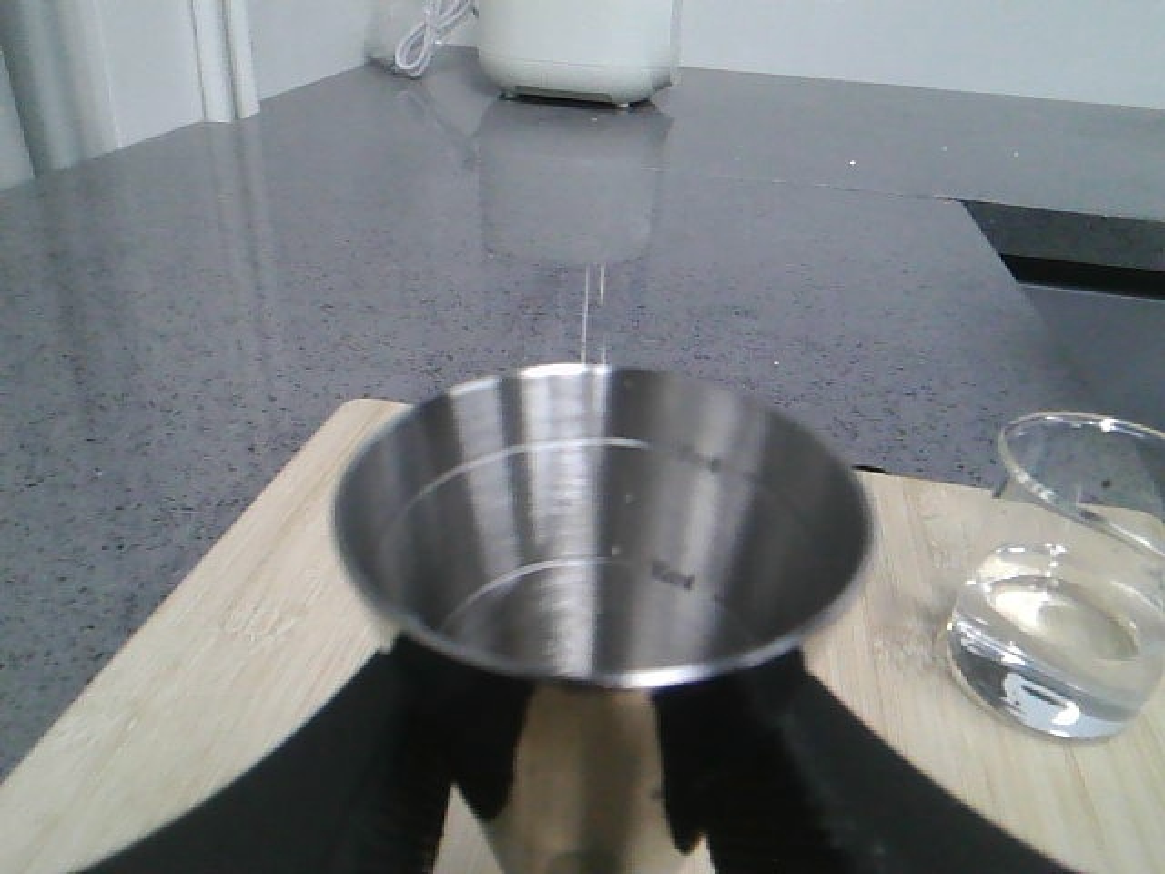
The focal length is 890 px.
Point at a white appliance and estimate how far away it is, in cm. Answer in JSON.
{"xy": [576, 50], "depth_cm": 89.3}
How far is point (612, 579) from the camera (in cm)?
12.2
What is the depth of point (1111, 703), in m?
0.21
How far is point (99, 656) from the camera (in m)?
0.23
